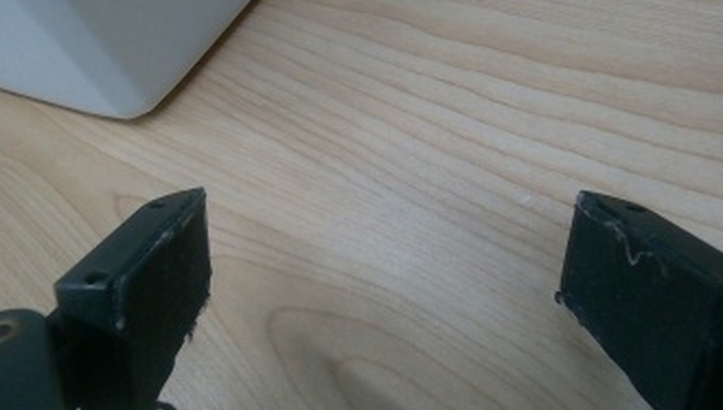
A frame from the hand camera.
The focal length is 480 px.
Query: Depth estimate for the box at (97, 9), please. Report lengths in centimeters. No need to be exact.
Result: 14
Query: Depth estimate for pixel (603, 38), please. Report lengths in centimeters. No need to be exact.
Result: 15
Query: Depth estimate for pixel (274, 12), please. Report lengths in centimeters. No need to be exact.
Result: 20
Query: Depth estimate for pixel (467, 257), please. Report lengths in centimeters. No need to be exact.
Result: 12
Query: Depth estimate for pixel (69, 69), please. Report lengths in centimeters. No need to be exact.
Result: 15
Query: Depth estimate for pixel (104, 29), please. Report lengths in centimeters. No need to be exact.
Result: 14
